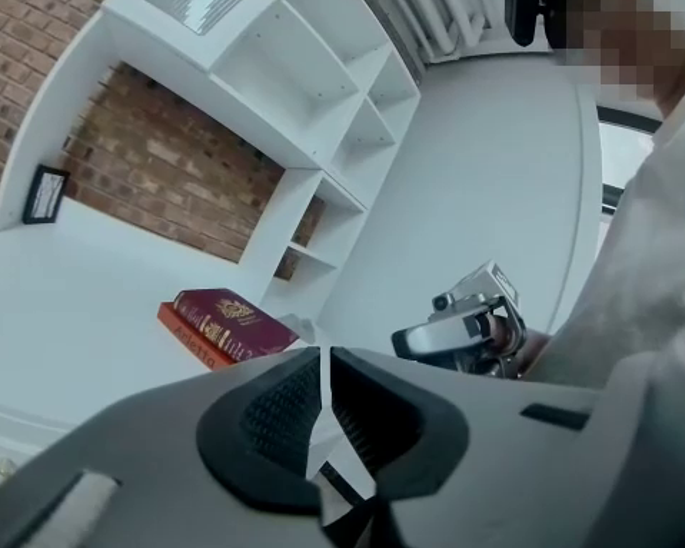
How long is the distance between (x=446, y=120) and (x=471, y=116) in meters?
0.149

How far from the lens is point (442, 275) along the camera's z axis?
0.939 m

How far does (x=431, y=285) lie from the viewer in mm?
957

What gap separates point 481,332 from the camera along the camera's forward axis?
177 mm

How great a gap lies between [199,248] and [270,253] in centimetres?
31.6

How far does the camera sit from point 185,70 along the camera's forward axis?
0.930 ft

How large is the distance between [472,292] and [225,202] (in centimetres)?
81.1

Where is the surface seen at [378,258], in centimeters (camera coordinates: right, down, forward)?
(18.8, -8.1, 113.4)

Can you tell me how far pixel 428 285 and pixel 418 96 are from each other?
899 mm

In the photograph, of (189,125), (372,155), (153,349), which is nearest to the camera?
(153,349)

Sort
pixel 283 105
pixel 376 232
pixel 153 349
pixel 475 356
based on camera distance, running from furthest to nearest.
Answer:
pixel 376 232
pixel 283 105
pixel 153 349
pixel 475 356

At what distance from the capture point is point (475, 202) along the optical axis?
911 millimetres

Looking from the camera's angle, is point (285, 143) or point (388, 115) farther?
point (388, 115)

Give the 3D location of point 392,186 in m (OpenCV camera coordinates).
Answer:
(0.299, -0.502, 1.189)

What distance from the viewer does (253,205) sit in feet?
2.618

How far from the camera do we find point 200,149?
573 millimetres

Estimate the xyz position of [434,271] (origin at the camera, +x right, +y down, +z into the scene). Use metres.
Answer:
(0.416, -0.007, 0.963)

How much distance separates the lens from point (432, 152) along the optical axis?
3.560 feet

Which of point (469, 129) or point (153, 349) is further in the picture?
point (469, 129)

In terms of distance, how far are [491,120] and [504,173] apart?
376 millimetres

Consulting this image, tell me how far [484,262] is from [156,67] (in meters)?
1.295

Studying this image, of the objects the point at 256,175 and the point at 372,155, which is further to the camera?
the point at 372,155

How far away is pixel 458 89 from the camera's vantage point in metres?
1.052
